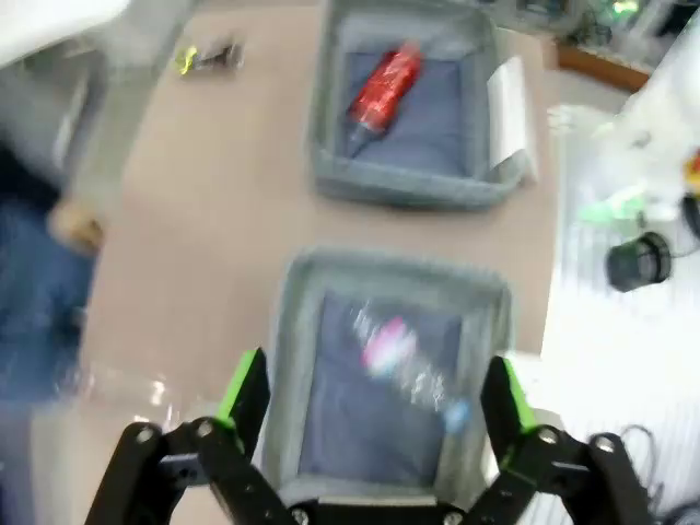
What's the as-the-crow-flies distance from the spot at <396, 54> to the spot at <368, 92>? In centimeters, please. Leave out the unit. 9.7
Which is closer to the camera if you compare the spot at <471, 189> and the spot at <258, 211>? spot at <471, 189>
Distance from camera to the spot at <396, 54>: does it exceed 20 centimeters? yes
How far back from the lens is the spot at <368, 92>? In centimeters, please. Leave out the unit. 50.4
The spot at <236, 146> to the spot at <258, 211>, how far? In centimeters, please. Leave out the unit. 11.8
